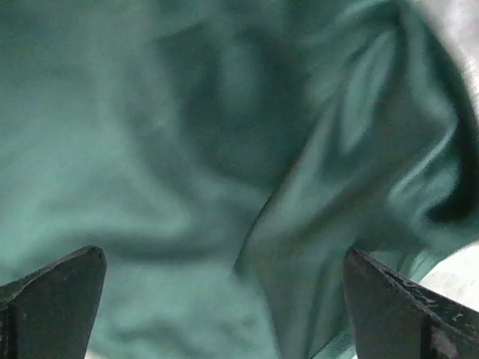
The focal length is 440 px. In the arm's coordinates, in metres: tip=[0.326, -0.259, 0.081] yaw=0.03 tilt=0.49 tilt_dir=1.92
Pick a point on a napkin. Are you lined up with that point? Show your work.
Napkin: at (196, 161)
Where the gripper would land: (246, 190)
Error right in the picture ≈ -0.024 m
Error up in the picture ≈ 0.014 m
Picture right, in the arm's axes = (cos(yaw), sin(yaw)) = (cos(0.03), sin(0.03)) = (1.000, 0.030)
Picture up, in the arm's axes = (-sin(yaw), cos(yaw)) = (-0.030, 1.000)
Move = error right * picture right + error up * picture up = -0.024 * (1.000, 0.030) + 0.014 * (-0.030, 1.000) = (-0.024, 0.013) m
Target = tip + move = (0.326, -0.259) + (-0.024, 0.013) = (0.302, -0.246) m
Distance to move = sqrt((-0.024)^2 + 0.013^2) = 0.027 m
Lined up (within 0.02 m)? 0.027 >= 0.02, so no
